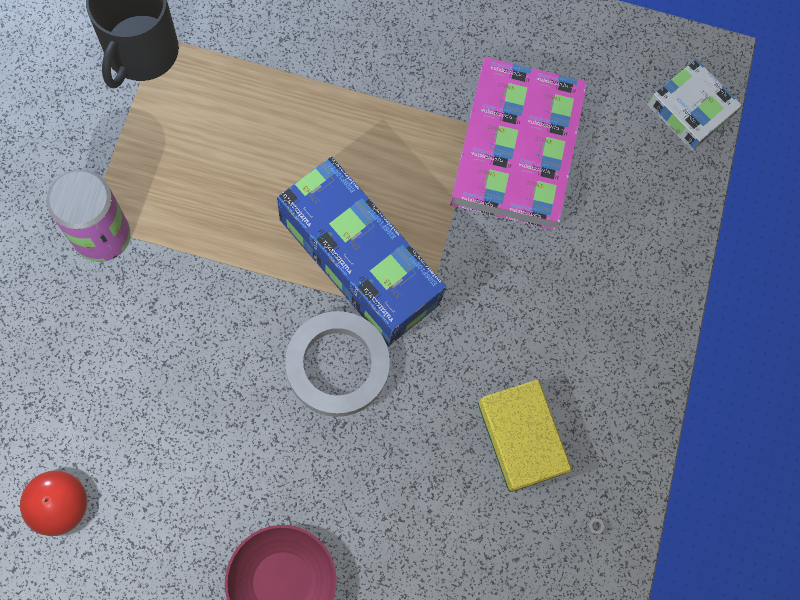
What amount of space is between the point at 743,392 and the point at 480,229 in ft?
3.094

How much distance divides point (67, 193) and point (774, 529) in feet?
4.616

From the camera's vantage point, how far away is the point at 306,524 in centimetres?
114.2

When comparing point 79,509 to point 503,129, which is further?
point 503,129

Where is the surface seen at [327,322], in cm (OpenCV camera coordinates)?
(-8.1, 2.5, 117.8)

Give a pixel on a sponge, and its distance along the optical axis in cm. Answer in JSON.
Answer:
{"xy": [524, 435], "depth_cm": 115.1}

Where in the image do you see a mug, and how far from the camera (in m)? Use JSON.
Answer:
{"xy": [135, 49], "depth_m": 1.192}

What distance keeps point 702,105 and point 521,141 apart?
9.01 inches

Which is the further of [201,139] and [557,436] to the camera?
[201,139]

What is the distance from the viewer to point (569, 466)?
114.5 cm

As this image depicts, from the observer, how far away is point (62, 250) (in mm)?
1204

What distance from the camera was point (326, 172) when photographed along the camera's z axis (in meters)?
1.167

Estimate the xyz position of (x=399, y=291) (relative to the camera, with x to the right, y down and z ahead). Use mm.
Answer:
(-1, -9, 1136)

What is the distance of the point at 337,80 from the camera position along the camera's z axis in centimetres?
128.4

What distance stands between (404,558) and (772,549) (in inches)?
40.22

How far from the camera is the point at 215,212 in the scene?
1.227 metres

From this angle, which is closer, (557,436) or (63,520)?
(63,520)

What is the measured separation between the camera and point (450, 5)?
132.2cm

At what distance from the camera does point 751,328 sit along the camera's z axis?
200.5 centimetres
